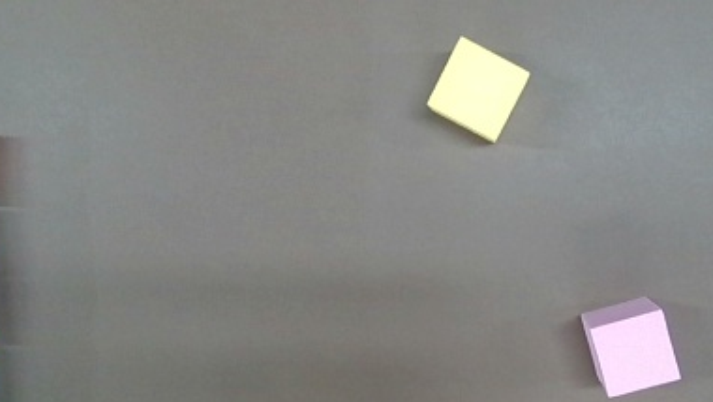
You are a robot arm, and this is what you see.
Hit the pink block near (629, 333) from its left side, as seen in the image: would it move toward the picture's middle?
No.
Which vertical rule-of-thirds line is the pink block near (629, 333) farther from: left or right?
Left.
